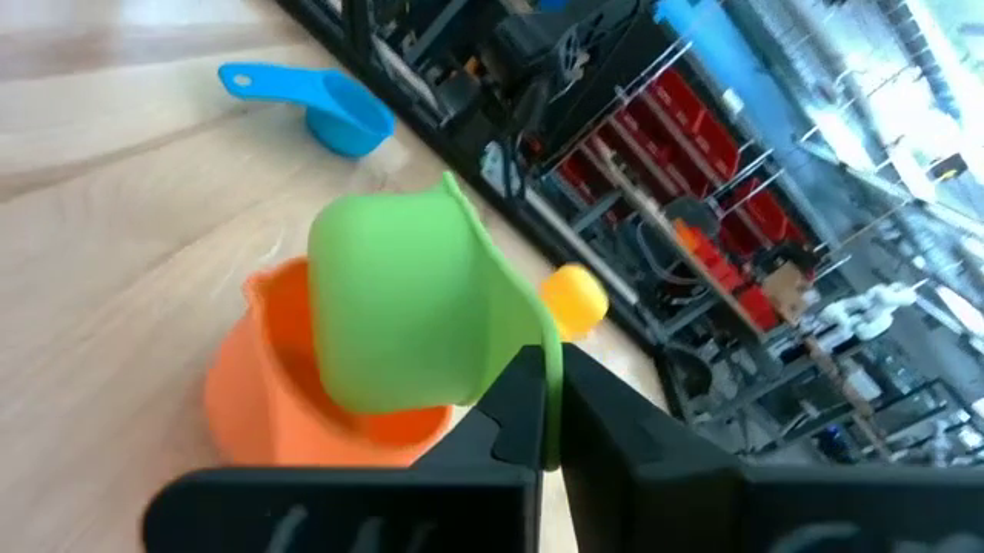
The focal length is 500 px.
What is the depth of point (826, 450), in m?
4.531
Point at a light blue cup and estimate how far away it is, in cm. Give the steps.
Location: (349, 117)
Edges: (250, 63), (384, 138)
Size in the image = √((384 - 250)² + (138 - 63)²) = 154 px
Physical size ≈ 9.8 cm
Depth = focal length × physical size / size in the image = 500 × 9.8 / 154 = 31.8 cm
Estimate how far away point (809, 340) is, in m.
3.052
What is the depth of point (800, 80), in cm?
393.2
